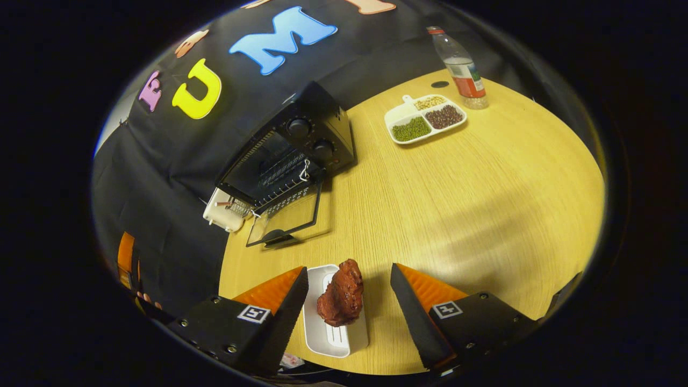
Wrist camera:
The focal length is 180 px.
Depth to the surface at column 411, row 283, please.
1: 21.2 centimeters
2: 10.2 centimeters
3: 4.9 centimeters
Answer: 2: 10.2 centimeters
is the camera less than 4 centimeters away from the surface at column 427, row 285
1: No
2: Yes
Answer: 1: No
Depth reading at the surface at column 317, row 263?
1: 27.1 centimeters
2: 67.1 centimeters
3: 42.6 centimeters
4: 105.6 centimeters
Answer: 1: 27.1 centimeters
